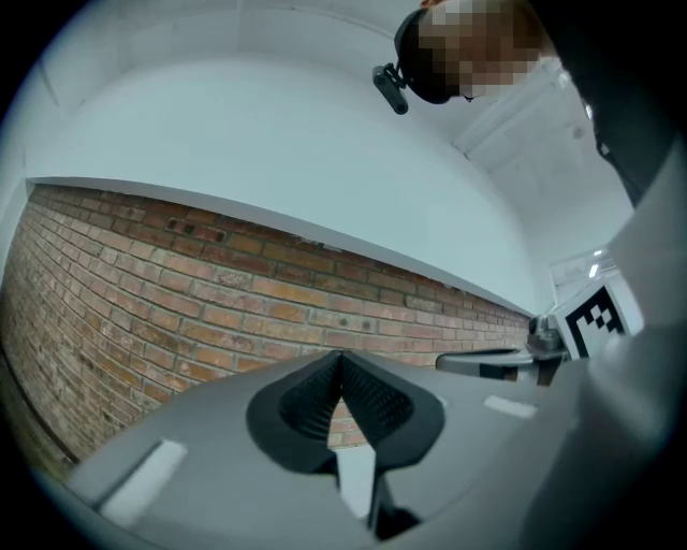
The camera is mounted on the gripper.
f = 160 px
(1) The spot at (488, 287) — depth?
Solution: 0.653 meters.
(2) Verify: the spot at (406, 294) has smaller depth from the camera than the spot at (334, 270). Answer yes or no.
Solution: No.
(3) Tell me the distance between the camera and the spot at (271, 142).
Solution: 0.403 meters.
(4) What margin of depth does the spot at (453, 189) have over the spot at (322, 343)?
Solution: 0.272 meters.
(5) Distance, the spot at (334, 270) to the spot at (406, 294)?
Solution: 0.310 meters.
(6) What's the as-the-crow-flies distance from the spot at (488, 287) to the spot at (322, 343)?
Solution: 0.833 meters.
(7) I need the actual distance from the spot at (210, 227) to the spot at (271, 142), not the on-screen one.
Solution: 0.329 meters.
